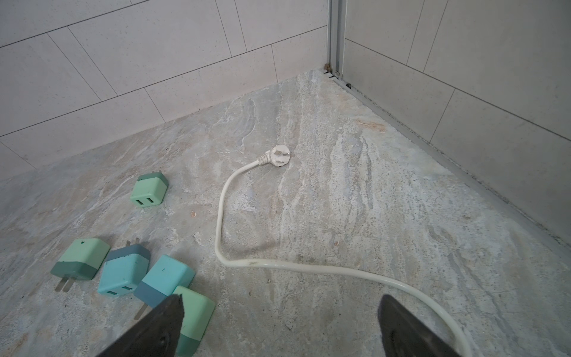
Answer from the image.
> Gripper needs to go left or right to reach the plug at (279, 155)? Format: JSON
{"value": "right"}
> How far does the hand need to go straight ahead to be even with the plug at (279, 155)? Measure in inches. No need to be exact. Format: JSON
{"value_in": 9}
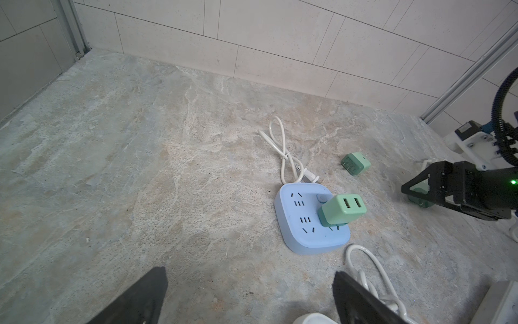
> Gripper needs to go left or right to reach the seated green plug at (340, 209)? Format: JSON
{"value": "right"}
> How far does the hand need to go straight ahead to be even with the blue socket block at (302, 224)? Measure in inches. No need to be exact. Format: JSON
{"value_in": 5}
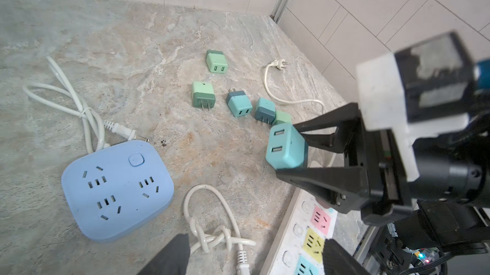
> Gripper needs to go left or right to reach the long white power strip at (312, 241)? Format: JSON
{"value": "right"}
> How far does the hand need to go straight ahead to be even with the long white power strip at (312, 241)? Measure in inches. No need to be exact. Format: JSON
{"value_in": 5}
